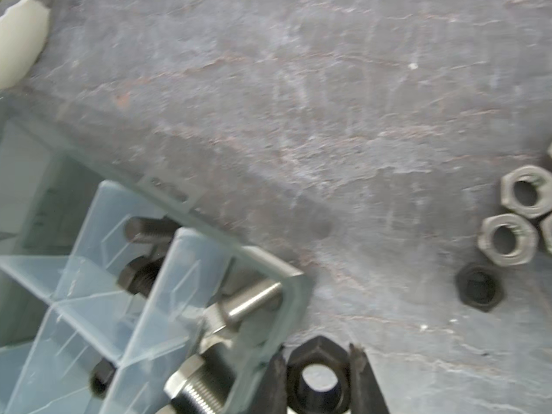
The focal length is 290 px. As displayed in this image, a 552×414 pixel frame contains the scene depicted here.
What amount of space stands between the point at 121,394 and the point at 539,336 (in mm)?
215

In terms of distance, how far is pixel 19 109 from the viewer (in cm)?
33.5

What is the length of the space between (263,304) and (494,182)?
0.147 metres

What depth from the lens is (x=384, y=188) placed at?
172mm

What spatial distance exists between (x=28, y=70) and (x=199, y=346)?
32.8 cm

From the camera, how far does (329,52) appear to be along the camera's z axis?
7.85 inches

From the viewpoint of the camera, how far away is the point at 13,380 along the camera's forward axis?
223mm

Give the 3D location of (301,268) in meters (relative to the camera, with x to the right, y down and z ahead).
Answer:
(0.018, 0.037, 0.188)

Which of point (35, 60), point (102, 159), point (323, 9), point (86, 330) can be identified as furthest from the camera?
point (35, 60)

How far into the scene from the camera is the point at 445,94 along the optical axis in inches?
6.40

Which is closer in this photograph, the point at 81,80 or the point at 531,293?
the point at 531,293

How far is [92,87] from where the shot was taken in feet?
0.984

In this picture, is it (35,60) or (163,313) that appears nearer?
(163,313)

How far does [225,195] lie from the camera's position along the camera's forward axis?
0.722ft

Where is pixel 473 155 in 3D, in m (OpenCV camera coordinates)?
(0.112, -0.027, 0.152)

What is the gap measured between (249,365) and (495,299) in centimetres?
12.4

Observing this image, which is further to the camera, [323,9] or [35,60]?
[35,60]

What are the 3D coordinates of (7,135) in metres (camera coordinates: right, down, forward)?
(-0.269, -0.068, 0.342)

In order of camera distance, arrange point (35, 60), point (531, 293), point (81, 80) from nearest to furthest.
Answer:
point (531, 293)
point (81, 80)
point (35, 60)

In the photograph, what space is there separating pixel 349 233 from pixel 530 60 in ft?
0.449

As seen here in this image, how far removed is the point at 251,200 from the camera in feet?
0.690

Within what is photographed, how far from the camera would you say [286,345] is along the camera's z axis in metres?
0.185
